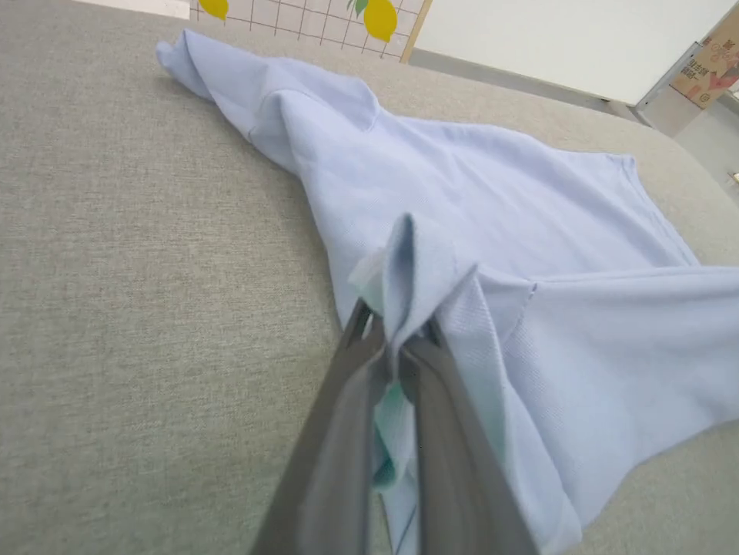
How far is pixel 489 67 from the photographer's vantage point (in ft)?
3.813

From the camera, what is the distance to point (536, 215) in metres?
0.286

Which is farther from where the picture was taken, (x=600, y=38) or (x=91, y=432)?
(x=600, y=38)

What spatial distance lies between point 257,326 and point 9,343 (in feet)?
0.307

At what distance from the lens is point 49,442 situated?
0.135 m

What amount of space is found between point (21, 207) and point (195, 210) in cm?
7.4

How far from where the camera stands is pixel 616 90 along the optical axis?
136.6 centimetres

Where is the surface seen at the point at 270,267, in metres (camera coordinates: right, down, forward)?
(-0.051, -0.006, 0.194)

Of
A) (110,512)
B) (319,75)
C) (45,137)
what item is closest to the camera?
(110,512)

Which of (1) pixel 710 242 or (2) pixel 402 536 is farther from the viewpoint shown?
(1) pixel 710 242

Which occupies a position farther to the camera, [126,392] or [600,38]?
[600,38]

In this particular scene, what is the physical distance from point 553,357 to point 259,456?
164 mm

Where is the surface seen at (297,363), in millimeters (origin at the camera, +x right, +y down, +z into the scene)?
(-33, 40, 177)

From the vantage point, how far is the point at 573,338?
227 millimetres

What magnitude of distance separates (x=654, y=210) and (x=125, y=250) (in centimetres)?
44.7

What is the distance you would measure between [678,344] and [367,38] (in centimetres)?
84.6

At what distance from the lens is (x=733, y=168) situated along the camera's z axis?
1.787m

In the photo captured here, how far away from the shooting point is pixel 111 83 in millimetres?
224

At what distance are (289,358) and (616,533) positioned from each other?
20.2cm

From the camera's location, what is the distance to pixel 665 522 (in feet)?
0.711

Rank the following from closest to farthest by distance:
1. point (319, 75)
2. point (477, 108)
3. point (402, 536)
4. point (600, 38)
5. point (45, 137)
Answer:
point (402, 536), point (45, 137), point (319, 75), point (477, 108), point (600, 38)

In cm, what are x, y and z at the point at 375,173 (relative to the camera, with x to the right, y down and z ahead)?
(0.3, -6.1, 21.7)

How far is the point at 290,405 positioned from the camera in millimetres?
168
